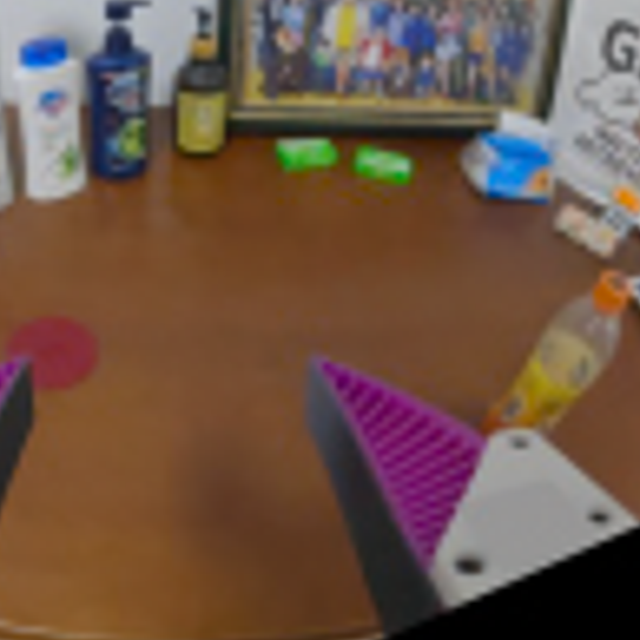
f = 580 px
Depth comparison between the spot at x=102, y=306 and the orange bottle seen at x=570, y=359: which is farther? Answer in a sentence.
Comparing how far the spot at x=102, y=306 and the orange bottle seen at x=570, y=359 are from the camera, the farther is the spot at x=102, y=306.
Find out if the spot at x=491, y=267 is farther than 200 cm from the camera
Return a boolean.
false
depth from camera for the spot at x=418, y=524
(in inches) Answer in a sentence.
The spot at x=418, y=524 sits 3.8 in from the camera.
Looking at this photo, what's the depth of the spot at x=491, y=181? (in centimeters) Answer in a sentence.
The estimated depth of the spot at x=491, y=181 from the camera is 82.1 cm.
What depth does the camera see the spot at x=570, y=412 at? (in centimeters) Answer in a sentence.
In camera coordinates, the spot at x=570, y=412 has a depth of 59.4 cm.
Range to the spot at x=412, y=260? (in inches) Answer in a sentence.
The depth of the spot at x=412, y=260 is 28.1 in.
